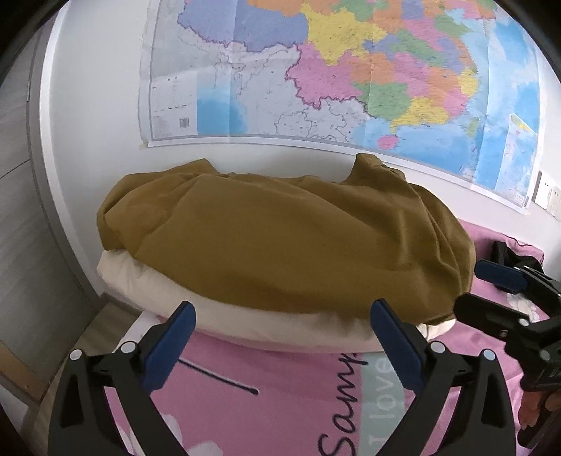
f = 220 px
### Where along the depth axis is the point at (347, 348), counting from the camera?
17.5 cm

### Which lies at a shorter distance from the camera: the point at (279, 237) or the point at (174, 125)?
the point at (279, 237)

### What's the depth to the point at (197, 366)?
18.7 cm

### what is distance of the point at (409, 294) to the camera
14.8 cm

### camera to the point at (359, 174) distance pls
29.0 cm

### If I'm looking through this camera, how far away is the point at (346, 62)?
25.9 cm

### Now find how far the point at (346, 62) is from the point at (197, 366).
47.9 cm

